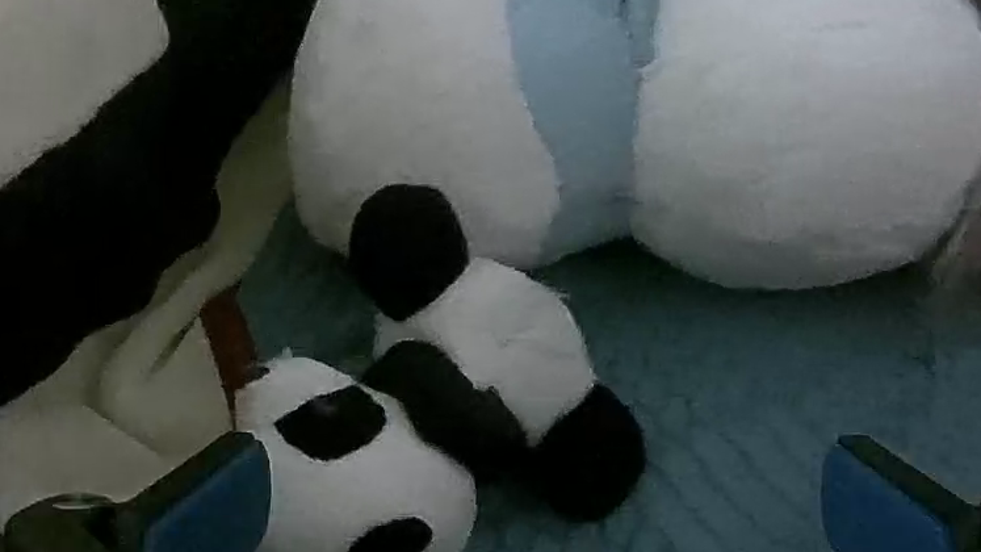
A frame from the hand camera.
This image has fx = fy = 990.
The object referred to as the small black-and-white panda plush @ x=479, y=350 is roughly 10cm long.
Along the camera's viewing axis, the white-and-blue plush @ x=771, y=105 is 27cm out.
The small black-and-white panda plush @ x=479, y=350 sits 25cm from the camera.
